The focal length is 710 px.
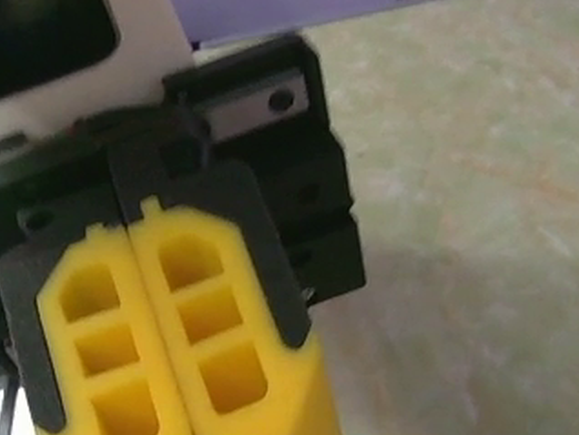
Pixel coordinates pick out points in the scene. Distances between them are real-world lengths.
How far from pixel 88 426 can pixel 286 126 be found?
85mm

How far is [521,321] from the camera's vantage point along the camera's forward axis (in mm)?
390

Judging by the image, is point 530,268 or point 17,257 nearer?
point 17,257

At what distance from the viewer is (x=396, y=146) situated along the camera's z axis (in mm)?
510

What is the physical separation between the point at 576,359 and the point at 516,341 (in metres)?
0.030

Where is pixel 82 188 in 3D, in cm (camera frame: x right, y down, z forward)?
(-4.4, -0.6, 14.8)

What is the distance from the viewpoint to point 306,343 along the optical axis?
11.8cm

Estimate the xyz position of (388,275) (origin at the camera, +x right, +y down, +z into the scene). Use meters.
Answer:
(0.057, 0.035, 0.425)

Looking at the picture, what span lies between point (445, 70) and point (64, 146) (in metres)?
0.460

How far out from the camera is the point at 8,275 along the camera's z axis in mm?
129

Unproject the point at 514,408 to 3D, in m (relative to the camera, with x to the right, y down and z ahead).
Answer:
(0.109, 0.094, 0.353)

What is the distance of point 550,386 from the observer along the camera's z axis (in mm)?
360

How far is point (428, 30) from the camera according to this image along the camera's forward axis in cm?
61.2

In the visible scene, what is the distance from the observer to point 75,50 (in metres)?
0.123

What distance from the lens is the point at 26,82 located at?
0.406 ft

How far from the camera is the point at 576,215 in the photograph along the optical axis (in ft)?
1.446

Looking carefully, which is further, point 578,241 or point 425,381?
point 578,241

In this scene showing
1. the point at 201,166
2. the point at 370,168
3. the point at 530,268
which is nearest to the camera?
the point at 201,166

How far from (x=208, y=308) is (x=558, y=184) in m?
0.384

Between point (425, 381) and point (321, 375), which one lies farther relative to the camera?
point (425, 381)

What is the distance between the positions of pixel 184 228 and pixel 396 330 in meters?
0.283

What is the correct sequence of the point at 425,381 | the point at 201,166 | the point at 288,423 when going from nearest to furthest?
1. the point at 288,423
2. the point at 201,166
3. the point at 425,381
